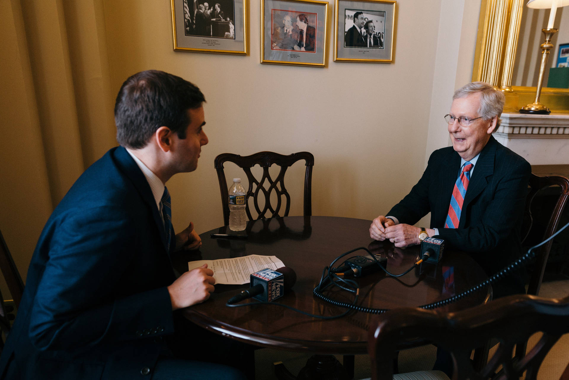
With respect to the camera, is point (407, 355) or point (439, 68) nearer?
point (407, 355)

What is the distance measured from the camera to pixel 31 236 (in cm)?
163

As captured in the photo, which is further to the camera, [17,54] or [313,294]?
[17,54]

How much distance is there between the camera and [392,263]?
1.29 m

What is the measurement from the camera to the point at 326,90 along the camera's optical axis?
8.31 feet

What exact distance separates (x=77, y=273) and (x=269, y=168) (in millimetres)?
1721

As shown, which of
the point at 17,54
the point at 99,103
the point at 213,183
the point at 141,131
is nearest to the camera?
the point at 141,131

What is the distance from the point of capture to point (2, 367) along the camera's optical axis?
1.00 m

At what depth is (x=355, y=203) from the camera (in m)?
2.82

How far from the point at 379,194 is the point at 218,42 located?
65.2 inches

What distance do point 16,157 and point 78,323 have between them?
1047 millimetres

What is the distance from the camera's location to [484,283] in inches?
40.4

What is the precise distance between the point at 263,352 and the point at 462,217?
128cm

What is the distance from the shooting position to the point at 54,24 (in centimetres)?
162

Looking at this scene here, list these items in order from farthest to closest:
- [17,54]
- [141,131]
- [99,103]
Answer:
[99,103] > [17,54] > [141,131]

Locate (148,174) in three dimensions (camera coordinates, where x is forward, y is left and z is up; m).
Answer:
(1.08, 0.41, 0.05)

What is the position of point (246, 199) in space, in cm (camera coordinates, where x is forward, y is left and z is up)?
(184, 20, -5)

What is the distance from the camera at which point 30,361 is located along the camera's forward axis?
0.96m

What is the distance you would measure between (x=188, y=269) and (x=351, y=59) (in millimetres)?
1925

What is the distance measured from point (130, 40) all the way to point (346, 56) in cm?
141

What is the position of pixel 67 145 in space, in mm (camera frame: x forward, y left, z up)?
(1732, 1061, 215)

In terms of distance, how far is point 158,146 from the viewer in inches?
40.8

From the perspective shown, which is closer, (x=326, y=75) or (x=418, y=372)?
(x=418, y=372)
